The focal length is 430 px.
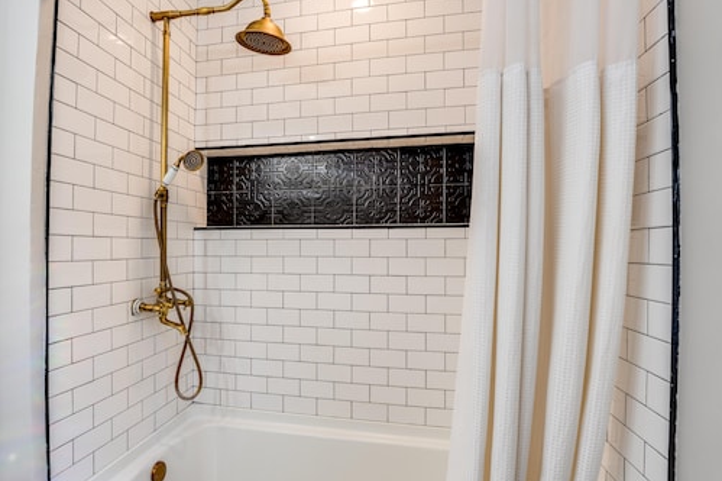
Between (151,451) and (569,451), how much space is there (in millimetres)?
1446

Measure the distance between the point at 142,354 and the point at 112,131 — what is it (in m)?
0.83

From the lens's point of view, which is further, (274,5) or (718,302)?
(274,5)

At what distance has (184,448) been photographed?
1743 mm

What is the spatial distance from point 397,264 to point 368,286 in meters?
0.16

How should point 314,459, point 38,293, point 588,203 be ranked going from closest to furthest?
point 588,203 < point 38,293 < point 314,459

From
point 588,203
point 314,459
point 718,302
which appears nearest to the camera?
point 718,302

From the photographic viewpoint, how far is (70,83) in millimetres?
1239

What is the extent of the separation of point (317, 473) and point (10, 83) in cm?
178

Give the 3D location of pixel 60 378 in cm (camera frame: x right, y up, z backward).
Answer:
(-88, -41, -119)

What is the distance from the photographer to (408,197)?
75.0 inches

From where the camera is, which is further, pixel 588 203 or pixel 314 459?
pixel 314 459

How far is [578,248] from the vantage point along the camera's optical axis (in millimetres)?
947

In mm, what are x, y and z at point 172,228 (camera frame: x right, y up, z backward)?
(-817, 52, -1813)

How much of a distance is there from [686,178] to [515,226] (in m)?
0.30

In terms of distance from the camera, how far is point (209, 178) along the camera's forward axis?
2064 mm

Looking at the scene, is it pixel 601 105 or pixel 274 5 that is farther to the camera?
pixel 274 5

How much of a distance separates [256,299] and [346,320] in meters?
0.43

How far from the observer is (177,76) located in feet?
6.12

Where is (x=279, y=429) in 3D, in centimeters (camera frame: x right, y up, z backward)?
(-37, -84, -190)

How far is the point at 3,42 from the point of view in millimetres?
1135

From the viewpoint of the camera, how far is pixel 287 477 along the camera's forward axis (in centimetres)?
185

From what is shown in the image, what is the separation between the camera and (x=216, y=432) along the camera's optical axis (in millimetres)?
1899
